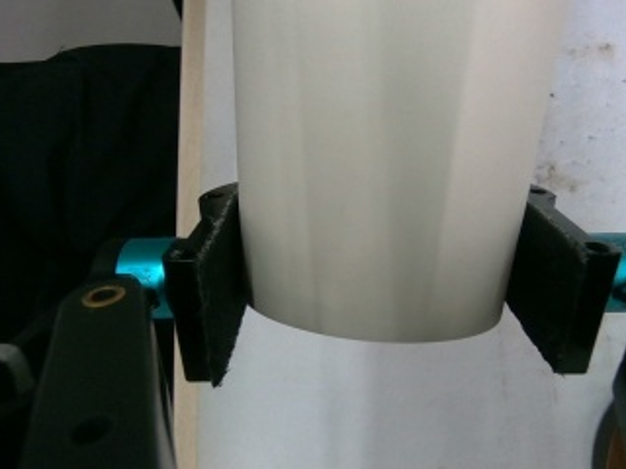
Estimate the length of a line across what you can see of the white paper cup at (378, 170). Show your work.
Real size ≈ 5.8 cm
Edge pixels: (239, 170), (531, 170)
Size in pixels = 531 − 239 = 292 px
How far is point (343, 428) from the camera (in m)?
0.195
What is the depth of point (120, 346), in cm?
6.0
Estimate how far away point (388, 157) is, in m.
0.071
